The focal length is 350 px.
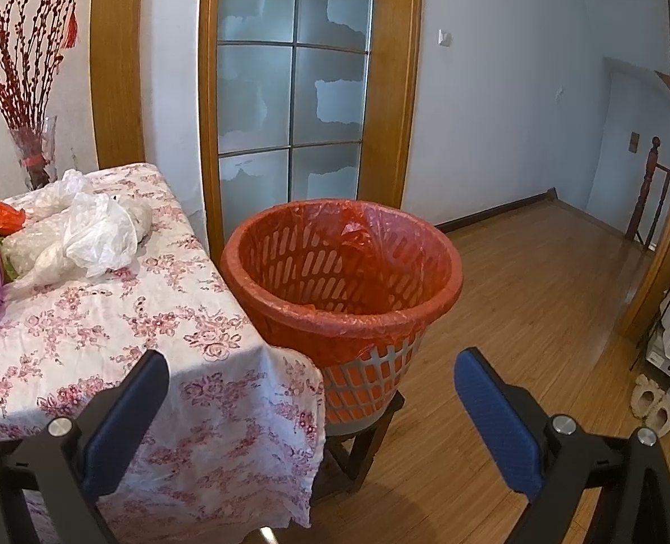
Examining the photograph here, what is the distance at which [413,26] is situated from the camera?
51.27 inches

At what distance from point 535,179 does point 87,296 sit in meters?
3.519

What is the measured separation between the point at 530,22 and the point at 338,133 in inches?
74.75

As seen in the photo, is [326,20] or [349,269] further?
[326,20]

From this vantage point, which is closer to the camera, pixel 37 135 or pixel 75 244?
pixel 75 244

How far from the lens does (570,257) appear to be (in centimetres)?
220.5

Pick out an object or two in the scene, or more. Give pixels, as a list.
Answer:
- glass door (292, 59)

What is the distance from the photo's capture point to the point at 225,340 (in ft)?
0.812

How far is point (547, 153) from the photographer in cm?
280.2

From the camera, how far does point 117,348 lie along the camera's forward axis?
0.221 m

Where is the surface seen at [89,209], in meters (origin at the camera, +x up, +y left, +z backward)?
(0.069, 0.277, -0.317)

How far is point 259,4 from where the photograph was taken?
114.5cm

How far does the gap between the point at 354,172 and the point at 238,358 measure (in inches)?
71.78

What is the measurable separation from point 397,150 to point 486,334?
98.7cm

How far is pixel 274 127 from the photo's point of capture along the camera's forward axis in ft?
4.984

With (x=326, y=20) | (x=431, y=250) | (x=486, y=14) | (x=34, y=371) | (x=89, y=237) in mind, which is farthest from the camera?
(x=486, y=14)

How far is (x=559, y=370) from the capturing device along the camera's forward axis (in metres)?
1.246

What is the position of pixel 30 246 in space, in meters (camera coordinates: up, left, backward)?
(0.024, 0.330, -0.268)
